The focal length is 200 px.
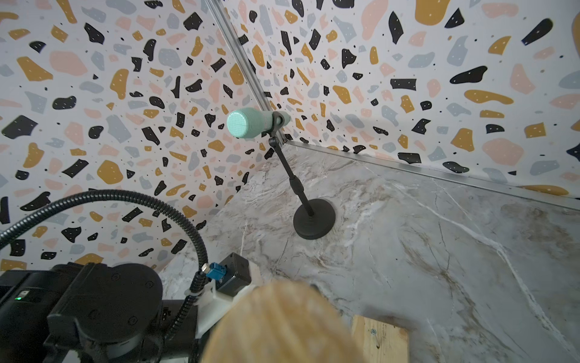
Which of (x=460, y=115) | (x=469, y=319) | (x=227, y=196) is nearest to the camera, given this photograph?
(x=469, y=319)

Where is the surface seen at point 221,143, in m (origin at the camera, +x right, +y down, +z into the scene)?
(-0.243, -0.131, 0.777)

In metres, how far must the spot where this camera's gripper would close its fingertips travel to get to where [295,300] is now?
0.01

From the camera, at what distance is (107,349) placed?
6.20 inches

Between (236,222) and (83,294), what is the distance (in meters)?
0.52

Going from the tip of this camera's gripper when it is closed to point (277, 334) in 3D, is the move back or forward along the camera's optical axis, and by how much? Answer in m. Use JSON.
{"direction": "back", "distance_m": 0.028}

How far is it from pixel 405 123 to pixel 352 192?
20.2 cm

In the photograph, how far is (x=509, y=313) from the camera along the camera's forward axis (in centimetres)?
29.2

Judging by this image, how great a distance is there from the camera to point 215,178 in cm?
79.3

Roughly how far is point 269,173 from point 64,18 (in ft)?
2.09

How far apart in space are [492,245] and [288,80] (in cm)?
62.1

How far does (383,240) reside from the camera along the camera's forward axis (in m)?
0.43

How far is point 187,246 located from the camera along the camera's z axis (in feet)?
2.30

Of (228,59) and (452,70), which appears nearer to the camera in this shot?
(452,70)

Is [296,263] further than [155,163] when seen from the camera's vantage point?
No

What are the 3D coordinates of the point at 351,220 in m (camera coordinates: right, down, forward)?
(0.161, 0.091, 0.500)

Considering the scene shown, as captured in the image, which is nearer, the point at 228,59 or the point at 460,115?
the point at 460,115

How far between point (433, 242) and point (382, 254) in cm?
9.4

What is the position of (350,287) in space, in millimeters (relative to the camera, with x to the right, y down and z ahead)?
(129, 197, 401)

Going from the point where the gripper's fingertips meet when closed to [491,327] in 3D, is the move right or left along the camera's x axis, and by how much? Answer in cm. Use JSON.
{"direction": "right", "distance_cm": 29.4}

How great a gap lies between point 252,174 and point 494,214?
74.8 centimetres

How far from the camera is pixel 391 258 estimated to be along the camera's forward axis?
0.40 meters

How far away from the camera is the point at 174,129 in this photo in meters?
0.67

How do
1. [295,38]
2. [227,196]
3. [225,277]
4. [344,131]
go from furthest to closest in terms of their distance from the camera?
[227,196]
[344,131]
[295,38]
[225,277]

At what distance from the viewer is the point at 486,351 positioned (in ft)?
0.91

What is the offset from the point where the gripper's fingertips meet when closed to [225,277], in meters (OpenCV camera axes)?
(-0.066, 0.048, 0.127)

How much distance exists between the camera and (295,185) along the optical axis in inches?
18.17
